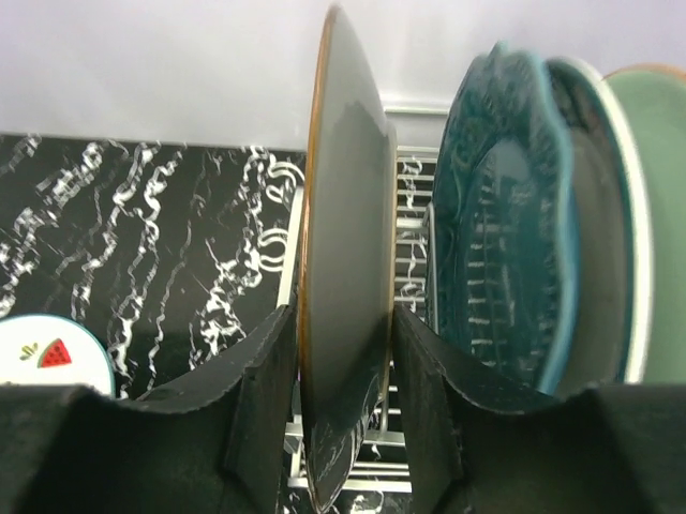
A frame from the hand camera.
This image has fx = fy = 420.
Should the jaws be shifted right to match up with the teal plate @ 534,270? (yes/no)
yes

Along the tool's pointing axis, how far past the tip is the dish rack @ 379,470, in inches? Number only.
1.0

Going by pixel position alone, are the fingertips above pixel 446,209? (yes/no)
no

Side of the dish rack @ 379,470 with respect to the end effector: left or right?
right

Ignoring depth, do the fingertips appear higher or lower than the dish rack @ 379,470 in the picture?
higher

